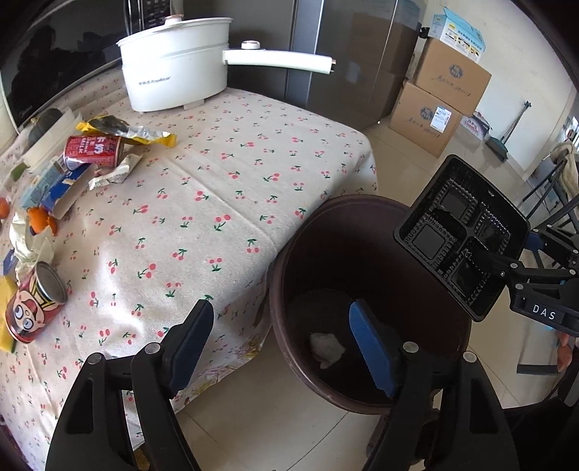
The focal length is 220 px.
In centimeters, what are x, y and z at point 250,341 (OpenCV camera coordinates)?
(-4.3, 12.6, 26.6)

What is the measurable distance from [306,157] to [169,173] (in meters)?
0.16

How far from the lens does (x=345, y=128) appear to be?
12.44 inches

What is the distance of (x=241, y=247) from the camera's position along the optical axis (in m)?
0.18

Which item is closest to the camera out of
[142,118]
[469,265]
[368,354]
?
[368,354]

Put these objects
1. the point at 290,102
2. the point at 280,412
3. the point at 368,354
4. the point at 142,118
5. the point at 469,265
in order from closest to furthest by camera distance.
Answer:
1. the point at 368,354
2. the point at 469,265
3. the point at 142,118
4. the point at 280,412
5. the point at 290,102

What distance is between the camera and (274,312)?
7.38 inches

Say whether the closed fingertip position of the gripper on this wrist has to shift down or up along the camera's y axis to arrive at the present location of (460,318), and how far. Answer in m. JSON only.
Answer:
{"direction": "down", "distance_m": 0.059}

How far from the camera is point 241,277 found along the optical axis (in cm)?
16.9

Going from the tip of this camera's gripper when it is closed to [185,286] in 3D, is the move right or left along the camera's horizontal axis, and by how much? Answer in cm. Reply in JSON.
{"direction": "left", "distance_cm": 7.3}

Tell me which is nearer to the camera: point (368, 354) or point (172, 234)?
point (368, 354)

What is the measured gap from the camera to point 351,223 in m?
0.29

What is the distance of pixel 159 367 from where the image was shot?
62 mm

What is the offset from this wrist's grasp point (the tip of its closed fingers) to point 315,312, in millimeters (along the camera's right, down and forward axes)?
(65, 102, 303)

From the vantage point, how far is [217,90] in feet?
1.13

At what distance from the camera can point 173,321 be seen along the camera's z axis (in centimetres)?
13.9

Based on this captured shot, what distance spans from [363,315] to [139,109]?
0.46 metres

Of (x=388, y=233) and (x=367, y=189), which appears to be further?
(x=367, y=189)

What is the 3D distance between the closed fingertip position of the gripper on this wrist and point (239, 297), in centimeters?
6.0

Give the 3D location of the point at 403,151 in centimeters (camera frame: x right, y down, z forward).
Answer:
(55.1, -42.7, 84.8)

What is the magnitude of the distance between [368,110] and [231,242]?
87.7cm

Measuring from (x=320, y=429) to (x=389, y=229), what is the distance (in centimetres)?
41.6

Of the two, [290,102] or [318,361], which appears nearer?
[318,361]

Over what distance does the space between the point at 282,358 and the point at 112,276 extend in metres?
0.36

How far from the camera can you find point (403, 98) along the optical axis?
807 mm

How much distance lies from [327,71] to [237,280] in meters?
0.40

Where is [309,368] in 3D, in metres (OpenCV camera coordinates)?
(0.022, 0.103, 0.163)
